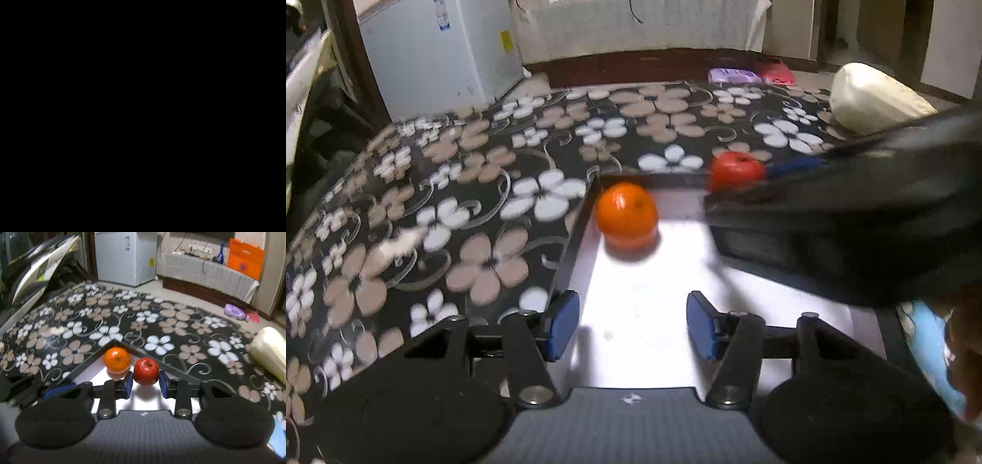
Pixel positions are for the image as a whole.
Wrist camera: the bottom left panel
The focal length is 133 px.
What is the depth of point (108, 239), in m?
1.411
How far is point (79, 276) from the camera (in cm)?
114.3
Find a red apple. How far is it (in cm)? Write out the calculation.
Location: (146, 373)
Edge pixels: (146, 357), (146, 385)
Size in the image = 385 - 357 = 28 px
Actual size ≈ 3.0 cm
Depth = focal length * actual size / size in the image = 133 * 3.0 / 28 = 14.2 cm
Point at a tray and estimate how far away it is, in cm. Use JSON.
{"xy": [89, 363], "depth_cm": 19.0}
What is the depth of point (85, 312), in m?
0.370
